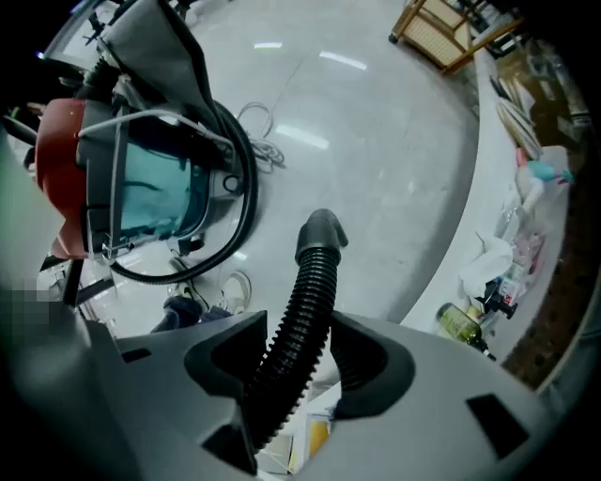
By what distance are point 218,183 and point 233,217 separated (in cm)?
13.1

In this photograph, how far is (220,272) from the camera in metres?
0.489

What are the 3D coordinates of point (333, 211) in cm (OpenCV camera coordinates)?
(10.1, -9.2, 39.7)

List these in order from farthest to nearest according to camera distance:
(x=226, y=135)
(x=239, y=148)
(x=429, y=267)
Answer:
(x=429, y=267) → (x=239, y=148) → (x=226, y=135)

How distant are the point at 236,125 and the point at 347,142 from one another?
295 millimetres

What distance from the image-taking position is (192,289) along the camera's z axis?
515 millimetres

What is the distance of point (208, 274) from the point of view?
0.496 meters

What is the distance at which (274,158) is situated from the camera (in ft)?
1.207

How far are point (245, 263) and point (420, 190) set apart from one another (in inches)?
24.38

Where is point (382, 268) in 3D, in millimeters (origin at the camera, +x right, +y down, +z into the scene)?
(276, 80, 427)

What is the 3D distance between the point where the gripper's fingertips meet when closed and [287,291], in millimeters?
390

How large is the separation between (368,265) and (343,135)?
0.399 meters

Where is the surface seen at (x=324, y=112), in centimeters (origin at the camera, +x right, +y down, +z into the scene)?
(7.5, -38.1, 32.2)

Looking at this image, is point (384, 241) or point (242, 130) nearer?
point (242, 130)

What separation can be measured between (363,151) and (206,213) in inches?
18.61

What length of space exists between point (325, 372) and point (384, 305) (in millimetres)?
485

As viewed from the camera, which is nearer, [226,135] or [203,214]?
[226,135]

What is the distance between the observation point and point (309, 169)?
372 millimetres

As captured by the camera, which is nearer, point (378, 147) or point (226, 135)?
point (226, 135)

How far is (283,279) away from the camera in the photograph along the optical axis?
0.468 m

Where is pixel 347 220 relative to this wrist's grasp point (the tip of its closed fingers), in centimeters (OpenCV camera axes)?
(15.1, -12.2, 29.3)

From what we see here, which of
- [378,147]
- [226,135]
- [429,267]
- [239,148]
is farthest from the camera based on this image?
[429,267]

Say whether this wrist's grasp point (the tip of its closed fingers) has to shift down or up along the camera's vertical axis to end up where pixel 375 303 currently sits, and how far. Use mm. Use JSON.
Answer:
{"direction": "down", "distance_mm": 166}

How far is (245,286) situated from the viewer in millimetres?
480

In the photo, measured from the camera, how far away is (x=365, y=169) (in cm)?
35.7

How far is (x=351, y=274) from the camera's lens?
442 mm

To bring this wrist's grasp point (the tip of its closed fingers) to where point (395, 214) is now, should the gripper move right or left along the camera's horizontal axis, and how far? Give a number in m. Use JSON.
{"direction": "right", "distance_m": 0.302}
